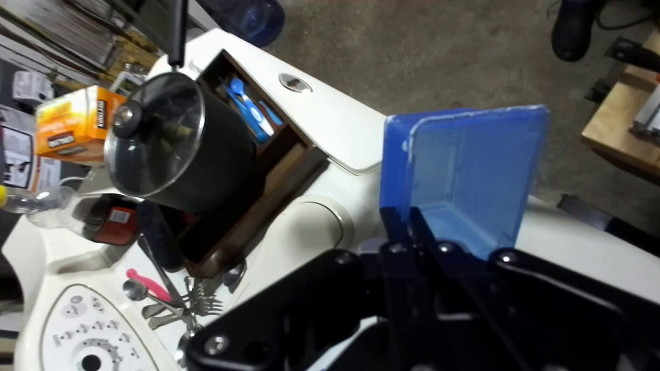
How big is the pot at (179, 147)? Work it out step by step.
Real size ≈ 17.0 cm
Edge pixels: (144, 198), (214, 95)
Apparent size = sqrt((214 - 144)^2 + (198 - 95)^2) = 125 px
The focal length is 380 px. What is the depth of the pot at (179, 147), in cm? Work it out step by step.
Distance from the camera = focal length * real size / apparent size = 380 * 17.0 / 125 = 51.7 cm
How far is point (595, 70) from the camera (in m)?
1.28
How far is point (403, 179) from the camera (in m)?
0.16
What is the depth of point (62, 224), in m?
0.69
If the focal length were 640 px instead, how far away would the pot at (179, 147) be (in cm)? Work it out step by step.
Distance from the camera = focal length * real size / apparent size = 640 * 17.0 / 125 = 87.0 cm
